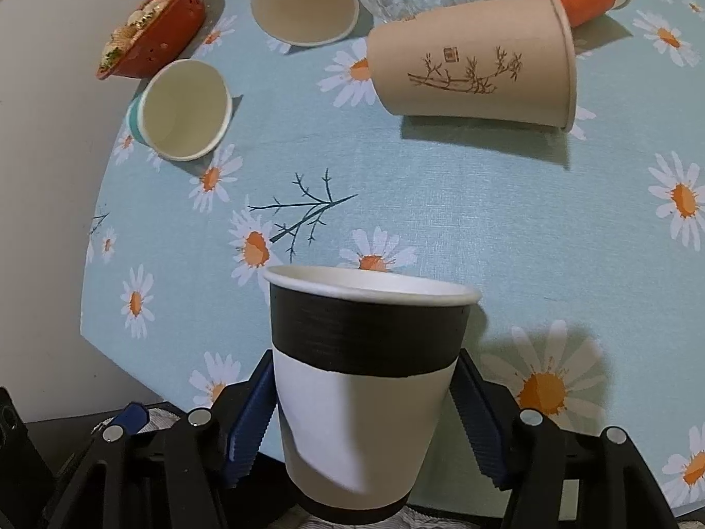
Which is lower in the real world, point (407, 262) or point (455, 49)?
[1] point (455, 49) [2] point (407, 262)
[2]
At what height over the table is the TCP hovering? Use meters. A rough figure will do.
0.02 m.
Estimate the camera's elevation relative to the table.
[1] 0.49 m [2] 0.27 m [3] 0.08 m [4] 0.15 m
[4]
